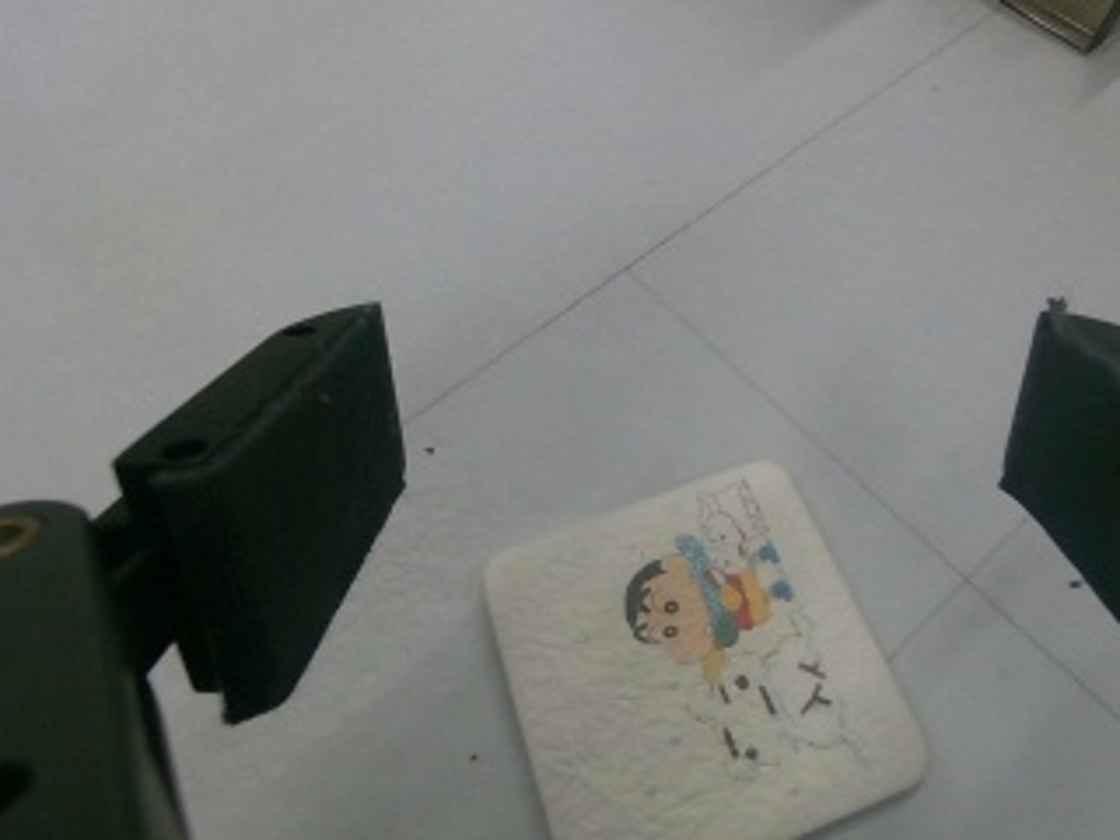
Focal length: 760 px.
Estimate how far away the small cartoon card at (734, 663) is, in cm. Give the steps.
Physical size ≈ 5.8 cm
Edge pixels: (526, 740), (858, 618)
Size in pixels = √((858 − 526)² + (740 − 618)²) = 354 px
Distance from the camera = focal length × physical size ÷ size in pixels = 760 × 5.8 ÷ 354 = 12.5 cm
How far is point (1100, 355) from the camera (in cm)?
8.2
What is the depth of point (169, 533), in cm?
6.6
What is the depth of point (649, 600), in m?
0.13
